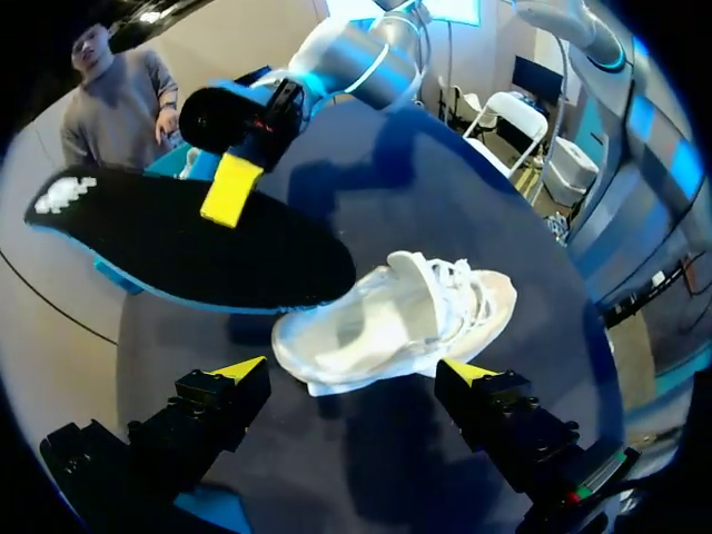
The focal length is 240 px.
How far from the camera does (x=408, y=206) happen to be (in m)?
0.403

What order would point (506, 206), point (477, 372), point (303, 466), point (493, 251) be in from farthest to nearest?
point (506, 206)
point (493, 251)
point (303, 466)
point (477, 372)

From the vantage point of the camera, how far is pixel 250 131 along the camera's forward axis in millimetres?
137

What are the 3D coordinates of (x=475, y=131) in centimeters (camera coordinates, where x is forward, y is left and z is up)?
(166.9, -111.7, 129.2)

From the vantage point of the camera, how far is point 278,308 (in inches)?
3.93

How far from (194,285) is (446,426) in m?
0.288

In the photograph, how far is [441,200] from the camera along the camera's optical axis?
0.403m

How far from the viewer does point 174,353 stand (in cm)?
30.1

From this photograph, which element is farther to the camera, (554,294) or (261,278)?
(554,294)

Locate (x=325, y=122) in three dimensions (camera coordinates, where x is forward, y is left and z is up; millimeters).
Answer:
(644, 92, 481)

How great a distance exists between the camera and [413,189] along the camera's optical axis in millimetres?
426

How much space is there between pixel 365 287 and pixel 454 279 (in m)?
0.089

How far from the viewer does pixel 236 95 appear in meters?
0.129

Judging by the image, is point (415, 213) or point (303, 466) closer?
point (303, 466)

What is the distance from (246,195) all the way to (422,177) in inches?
16.29

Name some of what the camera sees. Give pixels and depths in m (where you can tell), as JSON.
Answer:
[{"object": "shoe", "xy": [401, 323]}, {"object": "insole", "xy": [190, 250], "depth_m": 0.086}]

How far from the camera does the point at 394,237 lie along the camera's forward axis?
1.215 ft

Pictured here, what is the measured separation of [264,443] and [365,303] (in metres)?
0.229
